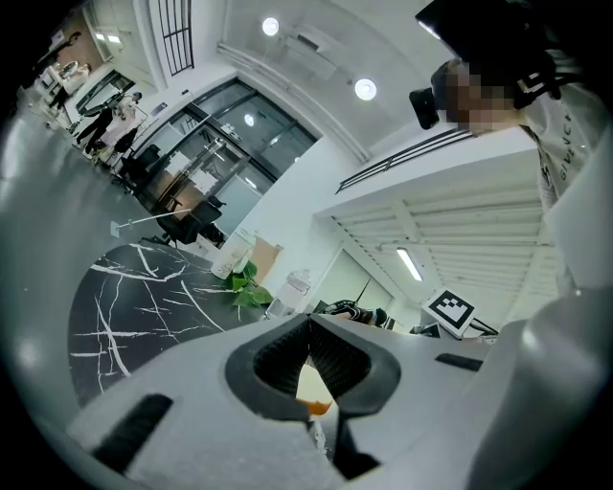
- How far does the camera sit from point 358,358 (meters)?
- 0.057 meters.
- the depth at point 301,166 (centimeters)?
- 340.1 centimeters.
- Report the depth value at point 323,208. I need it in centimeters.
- About 326.0 centimeters.
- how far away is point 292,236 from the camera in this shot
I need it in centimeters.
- That's 334.5 centimeters.
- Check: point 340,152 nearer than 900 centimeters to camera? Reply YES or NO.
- YES
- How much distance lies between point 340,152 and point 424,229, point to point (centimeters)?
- Approximately 318.8 centimeters.
